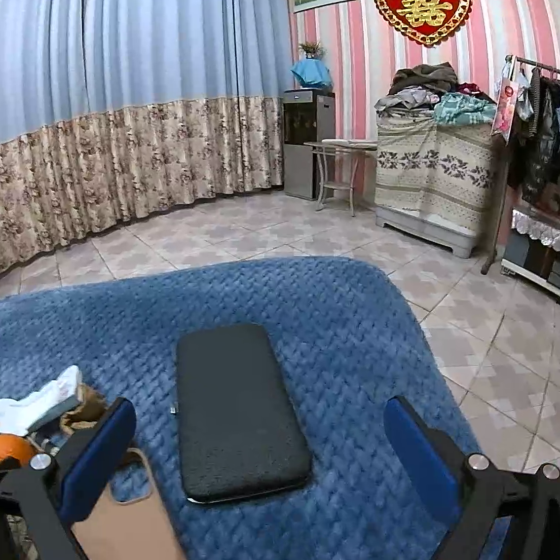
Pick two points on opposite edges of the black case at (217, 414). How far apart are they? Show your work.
True size ≈ 8.0 cm
Opposite edges: (177, 421), (291, 403)
Size in the image = sqrt((291 - 177)^2 + (421 - 403)^2) = 115 px
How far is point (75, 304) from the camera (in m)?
0.33
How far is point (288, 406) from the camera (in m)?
0.20
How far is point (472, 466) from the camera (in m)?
0.06
